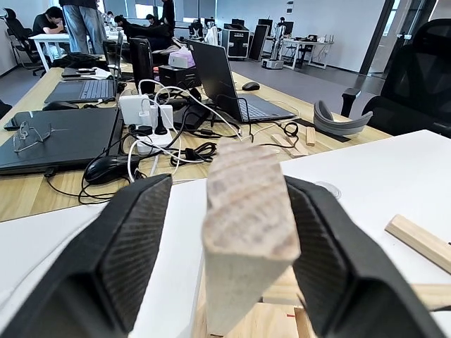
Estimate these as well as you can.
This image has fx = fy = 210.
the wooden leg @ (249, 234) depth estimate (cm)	6.5
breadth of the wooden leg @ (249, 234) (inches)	1.1
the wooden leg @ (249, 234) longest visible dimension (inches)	2.8
